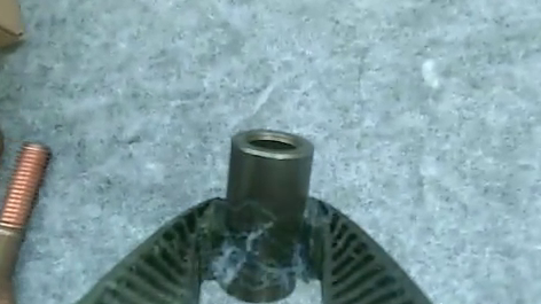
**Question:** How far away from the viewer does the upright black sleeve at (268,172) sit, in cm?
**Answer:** 10.6 cm

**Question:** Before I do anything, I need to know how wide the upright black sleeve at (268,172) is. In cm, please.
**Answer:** 2.1 cm

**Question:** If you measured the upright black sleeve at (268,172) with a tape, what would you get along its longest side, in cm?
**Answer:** 3.7 cm

